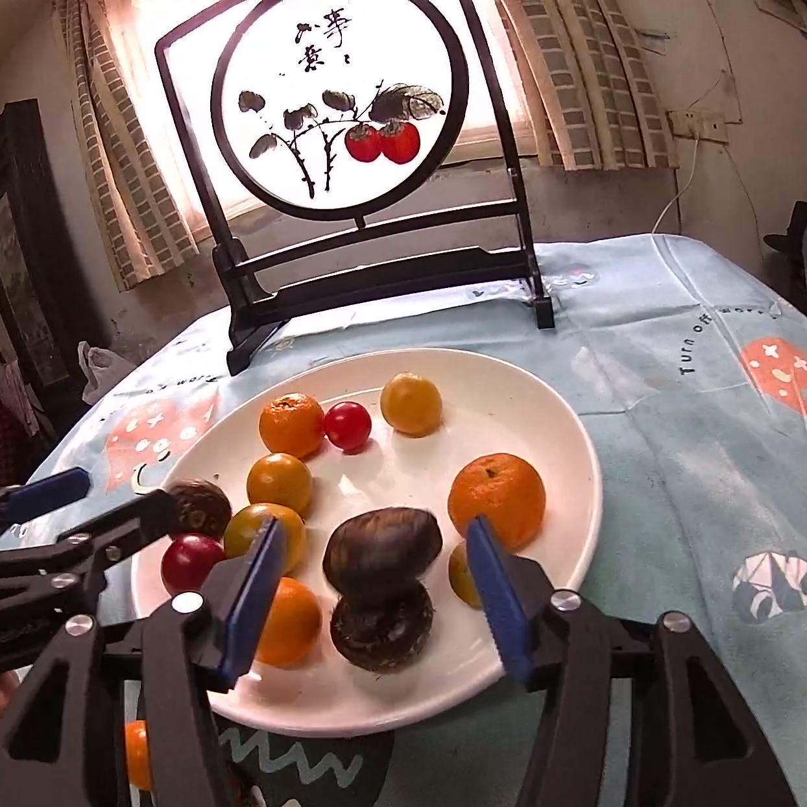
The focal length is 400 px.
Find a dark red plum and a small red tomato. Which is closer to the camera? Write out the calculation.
Dark red plum: at (191, 562), depth ≈ 17.0 cm
Small red tomato: at (347, 425), depth ≈ 25.0 cm
Compare the depths: 17.0 < 25.0
Answer: dark red plum
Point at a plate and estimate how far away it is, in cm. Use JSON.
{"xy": [547, 416], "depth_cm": 20.7}
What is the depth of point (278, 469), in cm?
20.9
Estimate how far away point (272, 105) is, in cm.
32.7
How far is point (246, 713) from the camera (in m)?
0.108
